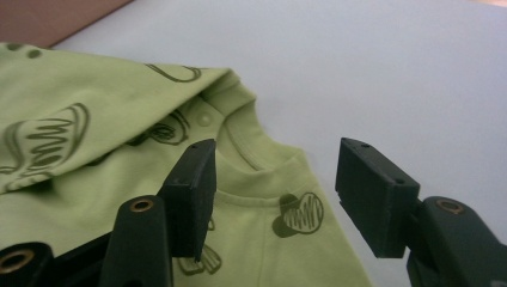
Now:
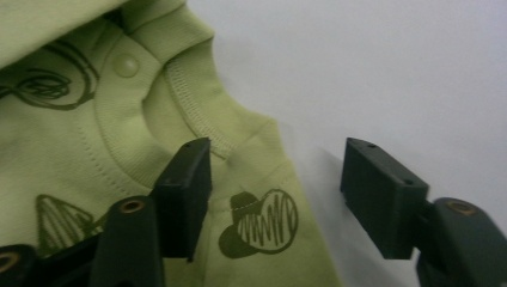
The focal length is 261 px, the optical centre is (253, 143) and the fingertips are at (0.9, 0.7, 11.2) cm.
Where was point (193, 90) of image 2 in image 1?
[243, 133]
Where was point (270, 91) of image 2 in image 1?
[296, 131]
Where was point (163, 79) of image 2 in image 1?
[224, 127]
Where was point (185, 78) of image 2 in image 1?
[238, 125]
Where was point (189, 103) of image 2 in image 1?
[241, 141]
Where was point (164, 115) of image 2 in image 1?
[226, 150]
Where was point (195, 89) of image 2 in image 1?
[245, 132]
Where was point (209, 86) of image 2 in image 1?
[254, 130]
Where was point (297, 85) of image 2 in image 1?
[313, 126]
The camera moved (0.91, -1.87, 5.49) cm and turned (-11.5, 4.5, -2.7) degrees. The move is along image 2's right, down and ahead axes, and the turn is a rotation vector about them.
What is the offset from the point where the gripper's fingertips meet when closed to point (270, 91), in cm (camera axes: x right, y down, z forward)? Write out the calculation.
In image 1: (296, 131)
Lens distortion: small, but the shift is too small to rely on once the turn is undone
Depth by eye ≈ 12.9 cm
Right of the camera = (x - centre x) × depth / focal length = (270 - 253) × 12.9 / 261 = 0.8 cm
Down from the camera = (y - centre y) × depth / focal length = (91 - 143) × 12.9 / 261 = -2.6 cm
From the fingertips = (right, down, depth) - fingertips = (0.8, -2.6, 12.9) - (0.9, 0.7, 11.2) = (-0.1, -3.3, 1.7) cm
Between the fingers? no
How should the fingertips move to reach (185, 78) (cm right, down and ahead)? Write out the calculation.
In image 1: (238, 125)
Lens distortion: small
With the camera's turn undone = (238, 125) rotated by (11.5, -4.5, 2.7) degrees = (219, 69)
Disparity in x = 219 - 185 = 34 px
Pixels from centre = 219 - 253 = -34 px
Depth = (focal length × move right - pixels from centre × move ahead) / disparity = (261 × 0.91 - (-34) × 5.49) / 34 = (237.51 - (-186.66)) / 34 = 424.17 / 34 = 12.5 cm
Right of the camera = (x - centre x) × depth / focal length = (185 - 253) × 12.5 / 261 = -3.3 cm
Down from the camera = (y - centre y) × depth / focal length = (78 - 143) × 12.5 / 261 = -3.1 cm
From the fingertips = (right, down, depth) - fingertips = (-3.3, -3.1, 12.5) - (0.9, 0.7, 11.2) = (-4.2, -3.8, 1.3) cm
Between the fingers? no
